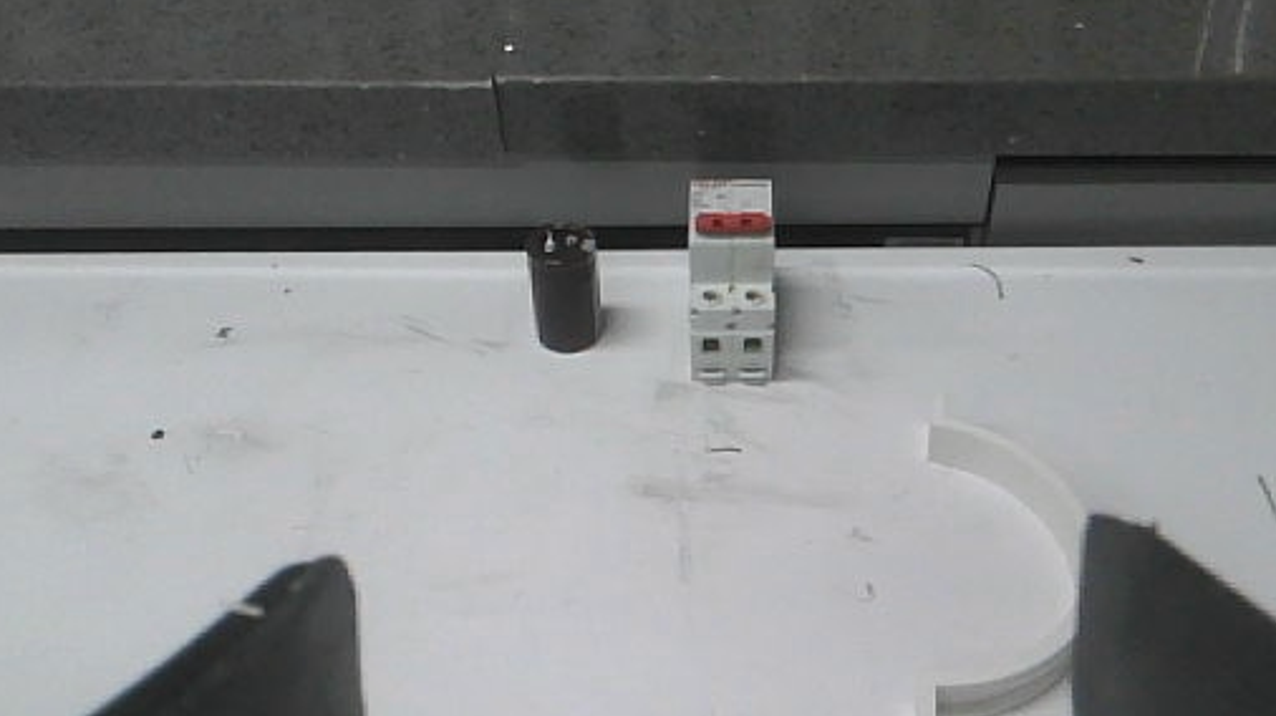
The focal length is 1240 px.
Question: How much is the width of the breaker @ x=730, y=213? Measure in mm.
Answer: Around 33mm, I'd say.

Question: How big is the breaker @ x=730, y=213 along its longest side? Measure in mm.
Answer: It comes to about 84mm.

